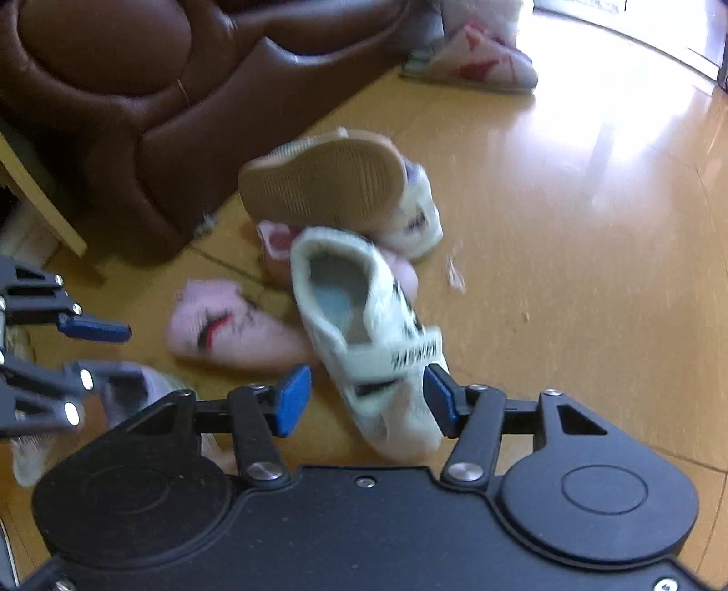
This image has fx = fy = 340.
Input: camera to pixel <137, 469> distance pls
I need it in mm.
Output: Around 49mm
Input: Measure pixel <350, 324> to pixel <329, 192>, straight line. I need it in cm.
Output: Around 10.3cm
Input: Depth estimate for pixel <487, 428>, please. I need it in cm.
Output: Around 7.2cm
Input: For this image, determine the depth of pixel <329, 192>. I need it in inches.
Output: Around 9.3in
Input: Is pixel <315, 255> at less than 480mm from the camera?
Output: Yes
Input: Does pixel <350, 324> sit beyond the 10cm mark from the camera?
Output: Yes
